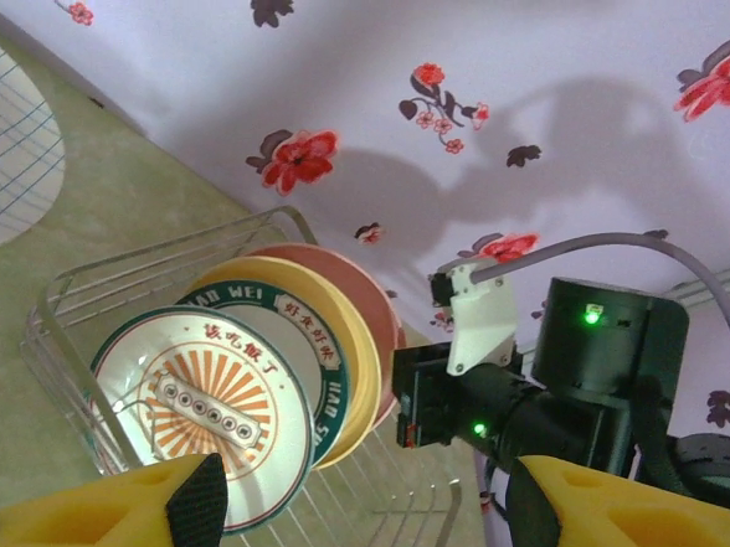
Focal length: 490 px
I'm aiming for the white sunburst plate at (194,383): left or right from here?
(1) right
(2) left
2

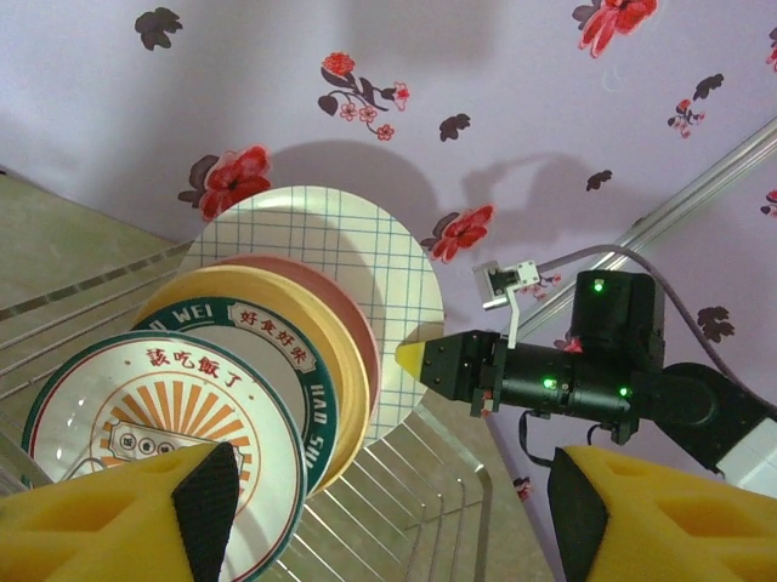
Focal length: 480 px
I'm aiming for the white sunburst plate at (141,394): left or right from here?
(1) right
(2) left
2

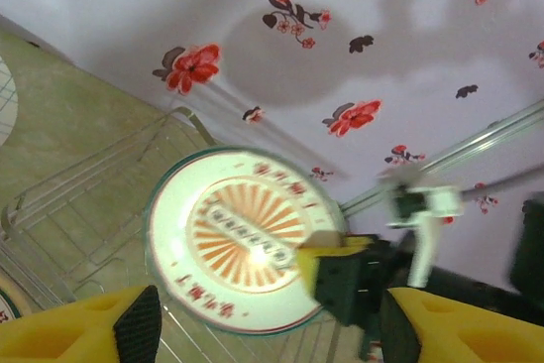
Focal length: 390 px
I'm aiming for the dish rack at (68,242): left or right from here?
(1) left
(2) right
1

